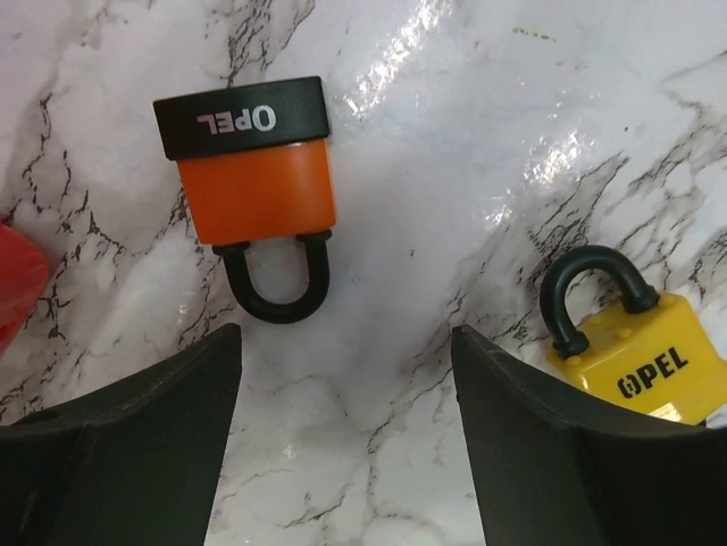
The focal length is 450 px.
(1) Which lies at a greater distance from the gripper's fingertips, the orange padlock seen at (245, 147) or the yellow padlock seen at (642, 355)?
Solution: yellow padlock
(2) Vertically in the frame, which direction is the black shackle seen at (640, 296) from the orange padlock seen at (245, 147): down or up?
Solution: down
(3) left or right: which way does the orange padlock seen at (245, 147) go to reach the black shackle?
Solution: right
